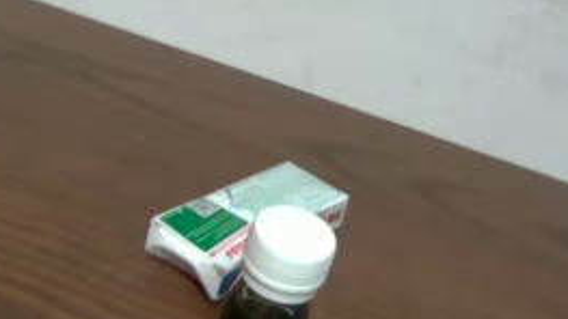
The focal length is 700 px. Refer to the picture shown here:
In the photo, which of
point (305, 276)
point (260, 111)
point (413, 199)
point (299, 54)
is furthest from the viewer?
point (299, 54)

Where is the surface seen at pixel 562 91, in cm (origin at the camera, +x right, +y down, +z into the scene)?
(23.0, -5.6, 58.2)

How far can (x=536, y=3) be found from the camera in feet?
1.821

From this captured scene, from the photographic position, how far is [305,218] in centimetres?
24.2

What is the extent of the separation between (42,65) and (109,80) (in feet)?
0.167

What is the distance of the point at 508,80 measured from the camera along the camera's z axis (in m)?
0.586

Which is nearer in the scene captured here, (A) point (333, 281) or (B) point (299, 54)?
(A) point (333, 281)

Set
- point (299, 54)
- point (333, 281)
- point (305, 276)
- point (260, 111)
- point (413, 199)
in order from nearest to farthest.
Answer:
point (305, 276)
point (333, 281)
point (413, 199)
point (260, 111)
point (299, 54)

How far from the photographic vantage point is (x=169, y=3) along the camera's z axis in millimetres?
616

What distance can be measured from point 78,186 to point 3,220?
0.056m

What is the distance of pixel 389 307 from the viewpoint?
1.307 feet

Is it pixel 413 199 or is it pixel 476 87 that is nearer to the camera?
pixel 413 199

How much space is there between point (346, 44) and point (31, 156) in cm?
28.5

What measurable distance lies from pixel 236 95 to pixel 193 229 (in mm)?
238

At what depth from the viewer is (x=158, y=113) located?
1.706 feet

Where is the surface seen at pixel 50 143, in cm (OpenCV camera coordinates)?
(-14.8, -1.0, 44.7)

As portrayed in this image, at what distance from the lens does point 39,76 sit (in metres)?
0.519

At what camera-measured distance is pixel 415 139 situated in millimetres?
605

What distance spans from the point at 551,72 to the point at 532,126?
4.9 cm

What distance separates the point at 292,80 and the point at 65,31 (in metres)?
0.197

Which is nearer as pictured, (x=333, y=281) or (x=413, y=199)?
(x=333, y=281)

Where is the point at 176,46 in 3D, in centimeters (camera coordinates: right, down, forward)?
(-9.6, -10.0, 63.3)

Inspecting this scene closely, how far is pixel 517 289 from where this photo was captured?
0.450 meters
